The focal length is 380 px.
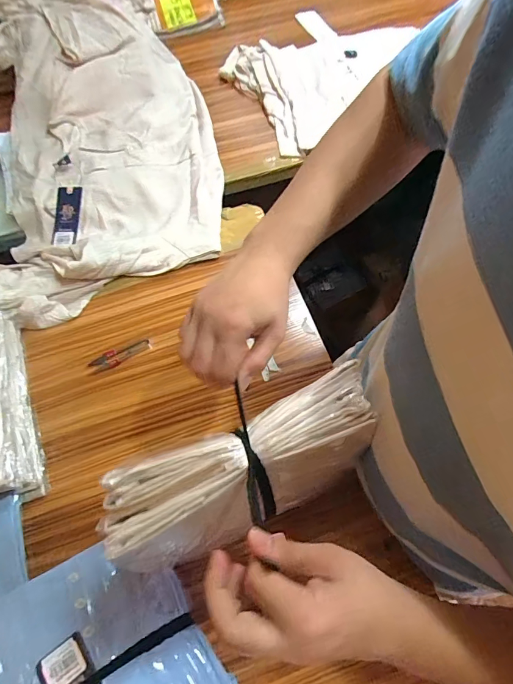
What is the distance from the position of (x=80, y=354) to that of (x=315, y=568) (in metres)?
0.495

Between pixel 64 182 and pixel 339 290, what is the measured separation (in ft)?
3.526

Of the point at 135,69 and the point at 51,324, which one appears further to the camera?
the point at 135,69

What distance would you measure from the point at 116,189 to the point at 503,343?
0.692 metres

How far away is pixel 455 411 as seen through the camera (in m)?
0.261

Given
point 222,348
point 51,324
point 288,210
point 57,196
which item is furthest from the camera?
point 57,196

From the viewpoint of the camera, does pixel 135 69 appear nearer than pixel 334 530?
No

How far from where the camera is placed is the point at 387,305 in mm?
1126

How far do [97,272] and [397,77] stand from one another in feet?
1.607

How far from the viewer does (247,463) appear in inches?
12.91

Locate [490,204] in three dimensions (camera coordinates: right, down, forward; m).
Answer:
(0.131, -0.076, 0.221)

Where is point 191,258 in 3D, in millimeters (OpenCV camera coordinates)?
(-111, -139, 674)

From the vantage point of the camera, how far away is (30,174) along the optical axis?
0.736 m

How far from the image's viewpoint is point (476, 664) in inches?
9.70

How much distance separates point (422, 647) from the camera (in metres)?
0.249

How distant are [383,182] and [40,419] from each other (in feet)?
1.812

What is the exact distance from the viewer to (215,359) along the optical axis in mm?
343

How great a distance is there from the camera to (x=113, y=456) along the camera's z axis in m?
0.539

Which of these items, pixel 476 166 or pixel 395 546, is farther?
pixel 395 546

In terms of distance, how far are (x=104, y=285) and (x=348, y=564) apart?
0.566m

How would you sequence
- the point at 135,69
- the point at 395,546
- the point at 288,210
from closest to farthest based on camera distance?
the point at 288,210 < the point at 395,546 < the point at 135,69

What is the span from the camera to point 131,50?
79.1 centimetres

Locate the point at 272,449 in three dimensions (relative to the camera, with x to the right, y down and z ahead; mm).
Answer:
(14, 97, 333)
